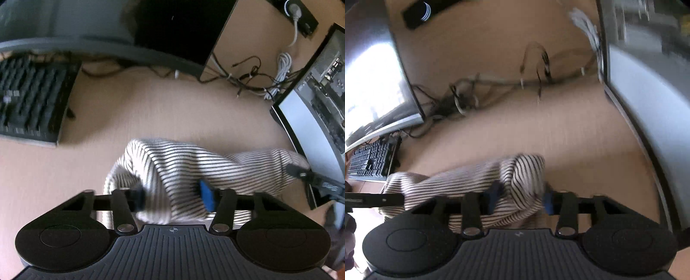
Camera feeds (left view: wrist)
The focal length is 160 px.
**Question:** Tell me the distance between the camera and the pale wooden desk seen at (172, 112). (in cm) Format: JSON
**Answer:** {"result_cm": 27.5}

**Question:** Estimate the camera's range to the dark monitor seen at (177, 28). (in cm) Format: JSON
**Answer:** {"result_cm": 15.2}

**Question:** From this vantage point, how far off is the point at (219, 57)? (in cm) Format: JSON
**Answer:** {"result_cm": 36.2}

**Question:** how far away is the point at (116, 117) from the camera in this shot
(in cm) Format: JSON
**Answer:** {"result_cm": 22.5}

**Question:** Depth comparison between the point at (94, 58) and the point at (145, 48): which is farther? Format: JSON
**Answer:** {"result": "point at (94, 58)"}

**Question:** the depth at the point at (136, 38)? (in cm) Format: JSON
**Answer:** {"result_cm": 15.7}

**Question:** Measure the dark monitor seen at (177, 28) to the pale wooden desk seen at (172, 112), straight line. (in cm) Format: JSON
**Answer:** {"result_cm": 14.5}

